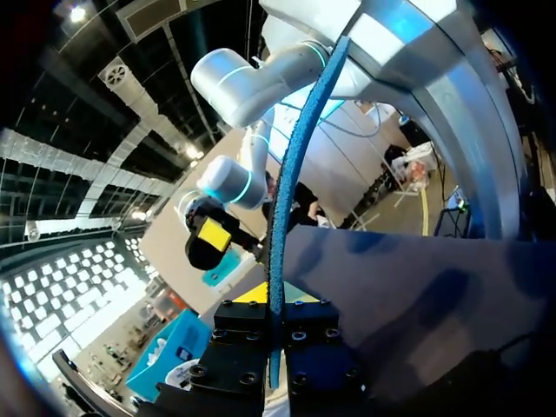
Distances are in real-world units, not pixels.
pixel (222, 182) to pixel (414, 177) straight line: 79.4 inches.
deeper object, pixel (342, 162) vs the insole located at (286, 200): Pixel (342, 162).
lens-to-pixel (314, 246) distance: 24.8 inches.
